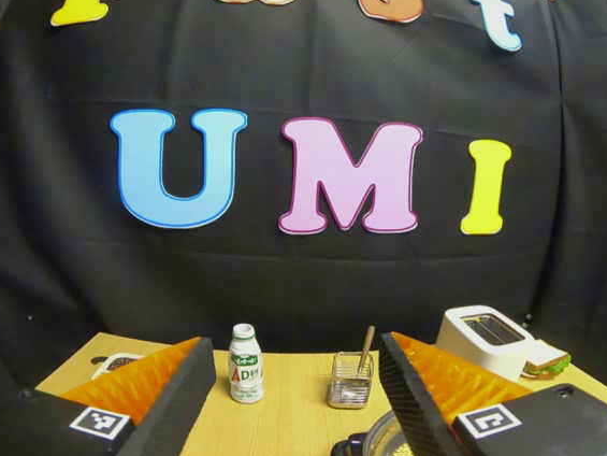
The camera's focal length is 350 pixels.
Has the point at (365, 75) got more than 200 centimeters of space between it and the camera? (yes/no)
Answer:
no
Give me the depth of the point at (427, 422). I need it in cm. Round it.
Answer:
That's 8 centimeters.
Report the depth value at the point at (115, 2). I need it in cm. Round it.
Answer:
About 67 centimeters.
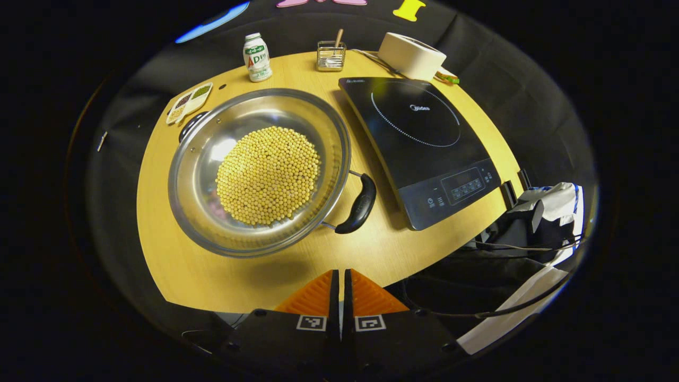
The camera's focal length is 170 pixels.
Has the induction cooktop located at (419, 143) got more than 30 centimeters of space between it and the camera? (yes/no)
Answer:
no
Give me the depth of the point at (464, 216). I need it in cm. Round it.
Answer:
That's 27 centimeters.
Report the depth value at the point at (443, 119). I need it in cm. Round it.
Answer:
About 27 centimeters.
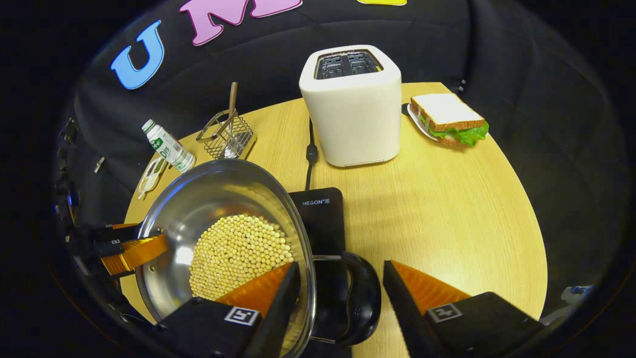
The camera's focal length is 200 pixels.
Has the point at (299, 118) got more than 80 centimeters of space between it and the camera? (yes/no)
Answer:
no
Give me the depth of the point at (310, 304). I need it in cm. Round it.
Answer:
That's 10 centimeters.
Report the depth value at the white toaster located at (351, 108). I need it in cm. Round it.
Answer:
About 22 centimeters.
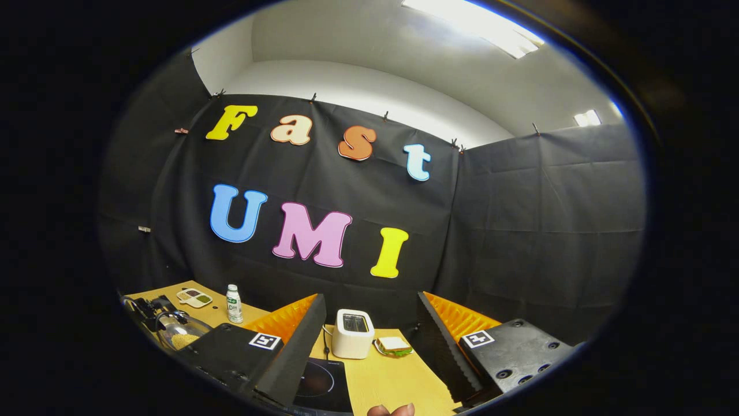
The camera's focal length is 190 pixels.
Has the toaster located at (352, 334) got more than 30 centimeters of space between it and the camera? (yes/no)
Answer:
yes
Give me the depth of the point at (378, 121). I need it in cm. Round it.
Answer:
That's 126 centimeters.
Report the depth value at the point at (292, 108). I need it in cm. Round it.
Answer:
About 102 centimeters.
